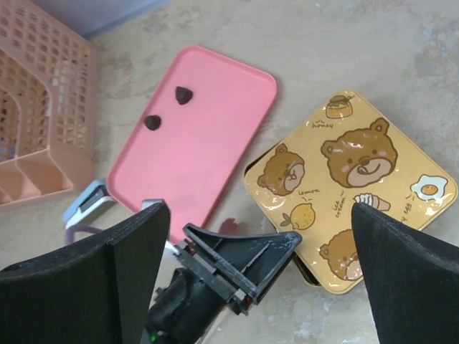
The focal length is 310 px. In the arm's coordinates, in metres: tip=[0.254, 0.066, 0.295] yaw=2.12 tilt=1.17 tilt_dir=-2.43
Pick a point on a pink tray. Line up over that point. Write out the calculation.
Pink tray: at (177, 159)
Spot straight below the gripper: (331, 236)
Error right in the picture ≈ -0.260 m
Error up in the picture ≈ 0.137 m
Picture right, in the arm's axes = (cos(yaw), sin(yaw)) = (cos(2.12), sin(2.12)) = (-0.522, 0.853)
Picture up, in the arm's axes = (-sin(yaw), cos(yaw)) = (-0.853, -0.522)
Move = error right × picture right + error up × picture up = -0.260 × (-0.522, 0.853) + 0.137 × (-0.853, -0.522) = (0.019, -0.293) m
Target = tip + move = (0.254, 0.066) + (0.019, -0.293) = (0.273, -0.227) m
Length of the move = √(0.019² + (-0.293)²) = 0.294 m
Already lined up (within 0.02 m)? 0.294 ≥ 0.02, so no
